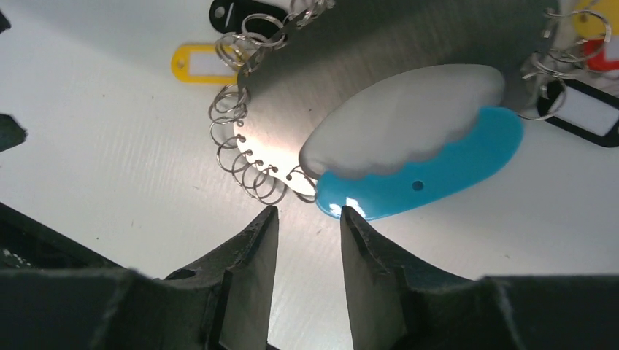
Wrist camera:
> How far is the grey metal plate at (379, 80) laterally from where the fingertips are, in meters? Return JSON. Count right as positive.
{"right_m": 0.038}
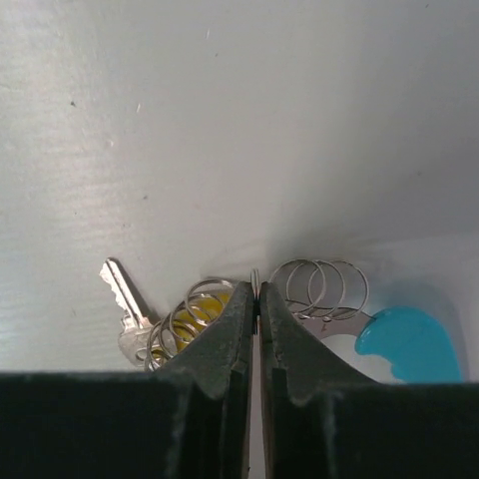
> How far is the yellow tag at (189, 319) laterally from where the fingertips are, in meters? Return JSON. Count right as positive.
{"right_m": -0.028}
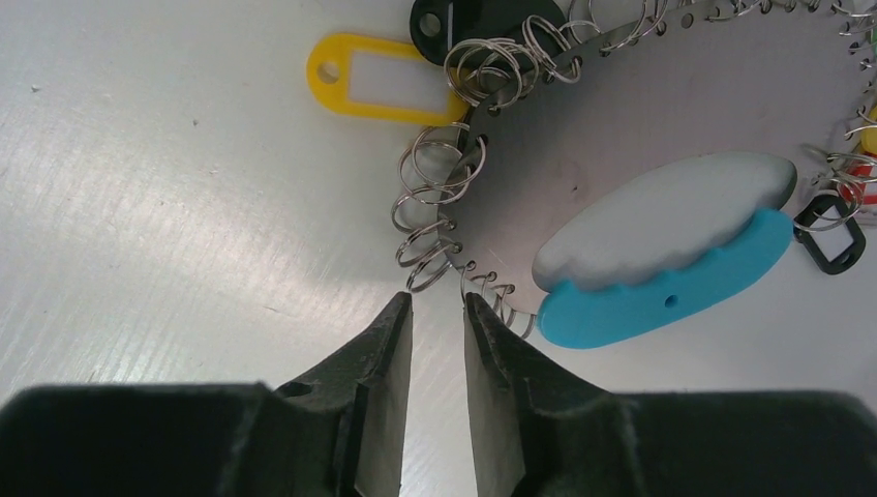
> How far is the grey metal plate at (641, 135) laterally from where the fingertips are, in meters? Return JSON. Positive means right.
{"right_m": 0.072}
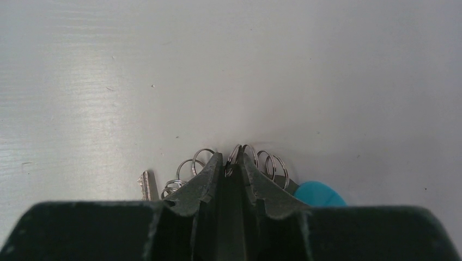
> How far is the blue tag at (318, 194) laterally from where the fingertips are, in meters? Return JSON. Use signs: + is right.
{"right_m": 0.057}
